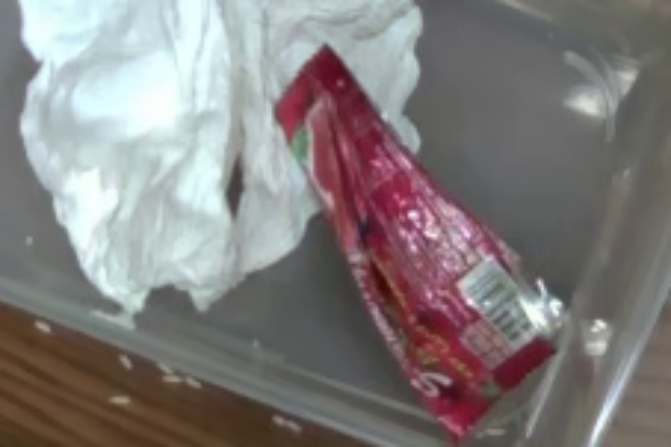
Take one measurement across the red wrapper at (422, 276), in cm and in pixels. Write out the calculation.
Real size ≈ 12.9 cm
Edge pixels: (275, 111), (517, 383)
Size in the image = √((517 - 275)² + (383 - 111)²) = 364 px
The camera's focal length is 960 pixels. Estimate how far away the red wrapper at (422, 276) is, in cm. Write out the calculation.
Distance from the camera = focal length · real size / size in the image = 960 · 12.9 / 364 = 34.0 cm
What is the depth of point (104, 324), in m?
0.35
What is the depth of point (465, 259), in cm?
34.5
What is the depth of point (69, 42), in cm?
36.3
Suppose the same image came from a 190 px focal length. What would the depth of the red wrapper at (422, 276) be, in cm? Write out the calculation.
Distance from the camera = focal length · real size / size in the image = 190 · 12.9 / 364 = 6.7 cm
